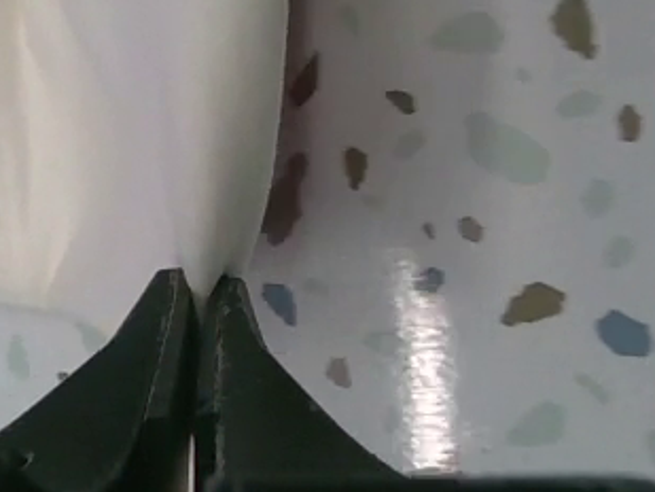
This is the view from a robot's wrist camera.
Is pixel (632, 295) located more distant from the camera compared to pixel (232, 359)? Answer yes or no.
Yes.
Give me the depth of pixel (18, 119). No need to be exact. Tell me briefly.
It's about 275 millimetres away.
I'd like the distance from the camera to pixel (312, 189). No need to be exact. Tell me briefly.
Pixel (312, 189) sits about 266 millimetres away.
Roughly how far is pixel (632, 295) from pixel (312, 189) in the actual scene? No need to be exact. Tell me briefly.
Close to 99 millimetres.
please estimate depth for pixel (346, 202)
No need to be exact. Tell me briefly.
Close to 264 millimetres.
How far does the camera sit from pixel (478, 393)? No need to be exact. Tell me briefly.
Roughly 263 millimetres.
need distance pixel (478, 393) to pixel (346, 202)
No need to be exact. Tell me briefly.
Roughly 70 millimetres in a straight line.
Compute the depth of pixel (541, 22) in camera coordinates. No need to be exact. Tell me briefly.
Approximately 240 millimetres.
